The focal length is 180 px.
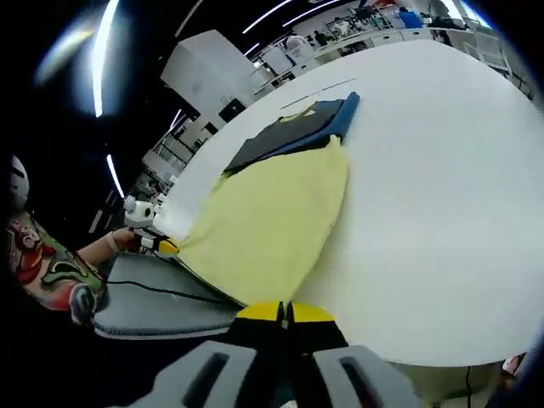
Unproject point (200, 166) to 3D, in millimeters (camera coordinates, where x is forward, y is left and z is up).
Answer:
(915, 470, 286)

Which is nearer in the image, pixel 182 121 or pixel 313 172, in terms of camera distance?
pixel 313 172

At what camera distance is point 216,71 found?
6.497 feet

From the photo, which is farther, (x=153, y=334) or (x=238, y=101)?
(x=238, y=101)

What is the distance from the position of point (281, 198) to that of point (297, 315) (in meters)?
0.152

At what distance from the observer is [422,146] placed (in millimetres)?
137

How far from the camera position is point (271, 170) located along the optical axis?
277 mm

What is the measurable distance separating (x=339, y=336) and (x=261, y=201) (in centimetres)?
20.2

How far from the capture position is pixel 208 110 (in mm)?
2648

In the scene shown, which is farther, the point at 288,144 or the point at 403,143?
the point at 288,144

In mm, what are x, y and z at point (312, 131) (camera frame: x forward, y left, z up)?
(265, -48, 138)

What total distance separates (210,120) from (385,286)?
3628 millimetres

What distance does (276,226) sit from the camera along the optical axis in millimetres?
197

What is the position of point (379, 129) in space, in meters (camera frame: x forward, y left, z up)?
(0.194, -0.129, 0.116)

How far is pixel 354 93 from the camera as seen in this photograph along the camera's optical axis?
10.83 inches

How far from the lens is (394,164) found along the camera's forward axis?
0.153 metres

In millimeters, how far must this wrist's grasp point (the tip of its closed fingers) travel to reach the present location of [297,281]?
14

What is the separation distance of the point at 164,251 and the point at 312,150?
37.9 centimetres

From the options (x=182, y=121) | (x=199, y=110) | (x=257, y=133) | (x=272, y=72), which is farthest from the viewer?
(x=182, y=121)

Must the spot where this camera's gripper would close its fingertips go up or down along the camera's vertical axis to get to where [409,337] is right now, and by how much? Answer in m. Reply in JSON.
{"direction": "down", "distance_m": 0.021}

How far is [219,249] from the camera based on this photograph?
24.8 cm

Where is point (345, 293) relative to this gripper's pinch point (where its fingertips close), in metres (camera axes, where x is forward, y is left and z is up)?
(-0.008, -0.036, -0.003)

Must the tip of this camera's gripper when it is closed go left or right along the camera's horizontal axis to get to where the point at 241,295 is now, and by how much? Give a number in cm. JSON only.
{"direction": "left", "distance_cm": 5.3}

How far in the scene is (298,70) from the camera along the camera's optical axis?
175.4 centimetres

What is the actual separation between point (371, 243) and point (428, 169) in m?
0.094

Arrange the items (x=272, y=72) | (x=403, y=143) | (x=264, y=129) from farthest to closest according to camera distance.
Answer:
(x=272, y=72)
(x=264, y=129)
(x=403, y=143)

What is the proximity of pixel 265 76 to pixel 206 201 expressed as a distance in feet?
8.534
